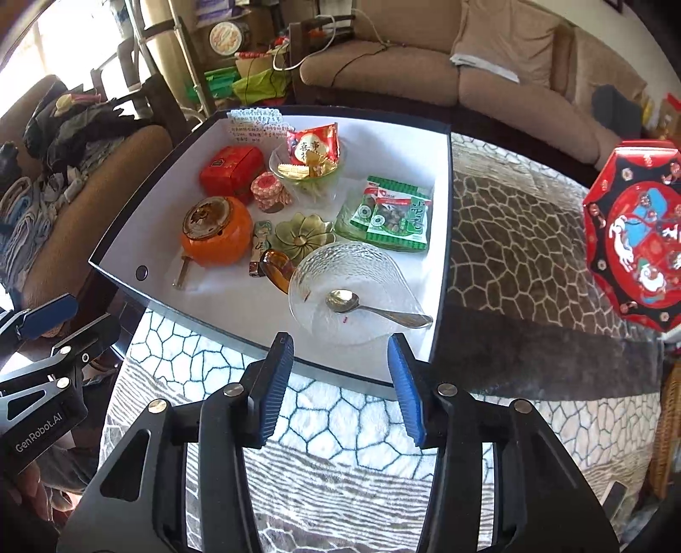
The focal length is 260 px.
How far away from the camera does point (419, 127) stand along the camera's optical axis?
262 mm

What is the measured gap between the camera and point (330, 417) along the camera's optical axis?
0.217 metres

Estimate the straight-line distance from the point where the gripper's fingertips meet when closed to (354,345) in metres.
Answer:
0.123

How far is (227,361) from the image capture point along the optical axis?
0.247 m

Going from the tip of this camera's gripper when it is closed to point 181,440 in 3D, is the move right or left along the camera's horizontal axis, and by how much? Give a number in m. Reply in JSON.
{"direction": "left", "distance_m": 0.048}

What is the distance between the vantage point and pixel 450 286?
0.905 feet

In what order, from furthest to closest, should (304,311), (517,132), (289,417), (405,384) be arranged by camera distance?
(517,132)
(304,311)
(289,417)
(405,384)

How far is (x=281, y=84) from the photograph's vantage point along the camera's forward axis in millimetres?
967

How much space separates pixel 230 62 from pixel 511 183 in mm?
1560

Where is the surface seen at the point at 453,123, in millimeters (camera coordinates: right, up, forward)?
(423, 559, 788)

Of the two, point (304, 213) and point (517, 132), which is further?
point (517, 132)

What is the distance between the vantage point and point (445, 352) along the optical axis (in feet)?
0.790

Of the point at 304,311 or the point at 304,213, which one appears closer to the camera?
the point at 304,311

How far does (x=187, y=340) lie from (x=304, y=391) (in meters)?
0.149

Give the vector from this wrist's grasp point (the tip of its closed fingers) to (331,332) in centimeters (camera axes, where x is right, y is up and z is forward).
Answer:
(-0.8, -2.0, 12.5)

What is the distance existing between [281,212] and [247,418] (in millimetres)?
307

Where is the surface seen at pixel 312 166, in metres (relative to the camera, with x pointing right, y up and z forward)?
(-0.031, 0.128, 0.290)

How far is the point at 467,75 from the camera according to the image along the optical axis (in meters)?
0.666

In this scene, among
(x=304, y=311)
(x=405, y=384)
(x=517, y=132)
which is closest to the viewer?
(x=405, y=384)

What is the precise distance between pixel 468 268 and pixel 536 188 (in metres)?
0.251

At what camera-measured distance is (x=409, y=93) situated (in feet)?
2.450

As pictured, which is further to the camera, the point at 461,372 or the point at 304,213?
the point at 304,213

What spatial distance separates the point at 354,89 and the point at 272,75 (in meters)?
0.430

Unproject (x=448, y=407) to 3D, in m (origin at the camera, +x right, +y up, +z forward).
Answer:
(0.034, -0.041, 0.069)

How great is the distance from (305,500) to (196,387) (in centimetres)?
16.0

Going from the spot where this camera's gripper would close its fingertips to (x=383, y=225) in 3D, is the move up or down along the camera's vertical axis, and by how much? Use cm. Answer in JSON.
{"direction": "up", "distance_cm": 9.2}

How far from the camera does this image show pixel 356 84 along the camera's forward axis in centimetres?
77.5
